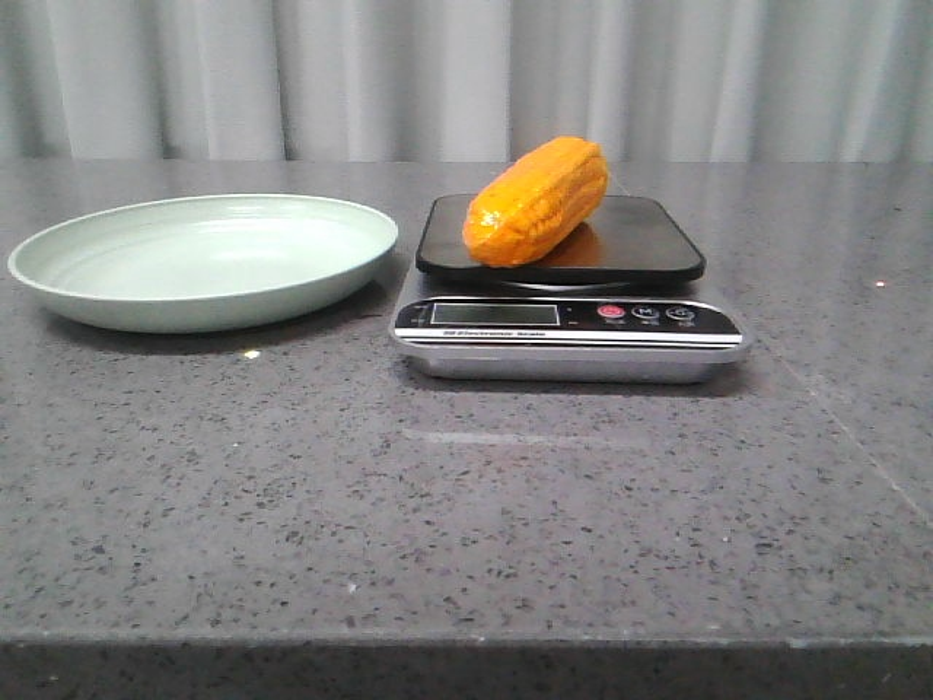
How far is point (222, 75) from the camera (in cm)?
73.0
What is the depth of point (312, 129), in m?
0.800
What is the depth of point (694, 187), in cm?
82.8
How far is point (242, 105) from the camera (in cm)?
74.4
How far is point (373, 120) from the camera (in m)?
0.750
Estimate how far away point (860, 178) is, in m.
0.764
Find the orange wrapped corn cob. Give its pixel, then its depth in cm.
(537, 197), 31.0 cm
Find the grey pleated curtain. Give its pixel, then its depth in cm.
(83, 82), 73.4 cm
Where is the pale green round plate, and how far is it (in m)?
(120, 267), 0.425 m
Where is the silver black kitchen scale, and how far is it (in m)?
(560, 277), 0.323 m
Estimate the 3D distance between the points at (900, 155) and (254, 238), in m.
0.733
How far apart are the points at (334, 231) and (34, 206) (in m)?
0.529
